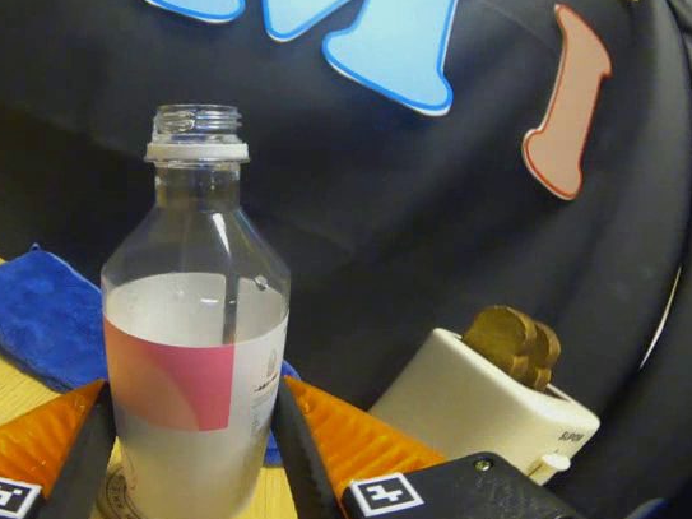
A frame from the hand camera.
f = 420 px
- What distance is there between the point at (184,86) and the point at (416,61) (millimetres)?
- 258 millimetres
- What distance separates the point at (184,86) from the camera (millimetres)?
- 338 millimetres
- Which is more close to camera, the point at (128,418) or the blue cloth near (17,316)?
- the point at (128,418)
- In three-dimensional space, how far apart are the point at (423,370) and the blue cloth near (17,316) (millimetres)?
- 360 millimetres
